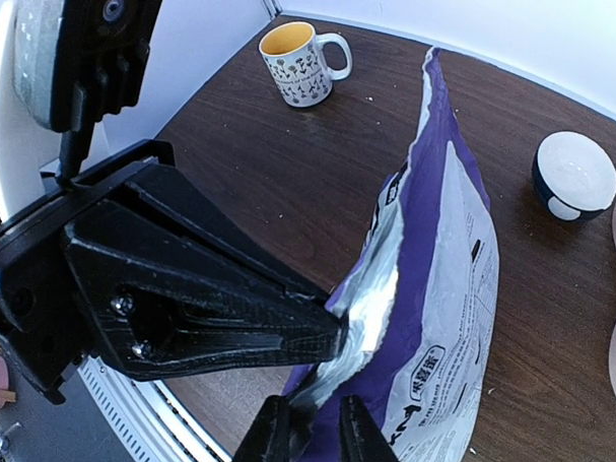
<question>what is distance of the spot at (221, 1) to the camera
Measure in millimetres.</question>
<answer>640 mm</answer>
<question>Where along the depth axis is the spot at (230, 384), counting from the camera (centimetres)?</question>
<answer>39.5 cm</answer>
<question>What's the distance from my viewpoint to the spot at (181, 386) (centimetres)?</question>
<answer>41.1 cm</answer>
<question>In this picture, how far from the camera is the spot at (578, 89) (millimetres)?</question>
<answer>412 mm</answer>
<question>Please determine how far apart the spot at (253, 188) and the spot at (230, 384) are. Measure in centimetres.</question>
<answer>28.0 cm</answer>
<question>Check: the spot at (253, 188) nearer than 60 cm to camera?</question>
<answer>yes</answer>
